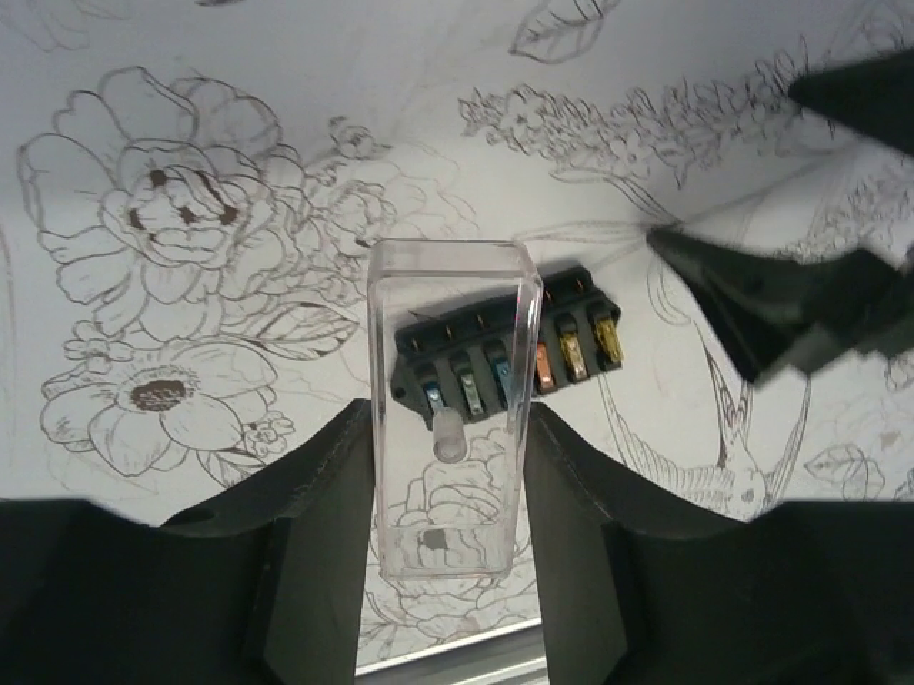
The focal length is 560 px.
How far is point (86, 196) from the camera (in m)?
0.216
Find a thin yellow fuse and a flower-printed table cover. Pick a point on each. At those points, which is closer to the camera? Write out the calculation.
Thin yellow fuse: at (607, 338), depth ≈ 24.2 cm
Flower-printed table cover: at (210, 157), depth ≈ 22.0 cm
Comparison: 22.0 < 24.2
Answer: flower-printed table cover
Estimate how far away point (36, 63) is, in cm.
20.0
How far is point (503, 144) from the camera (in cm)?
23.8
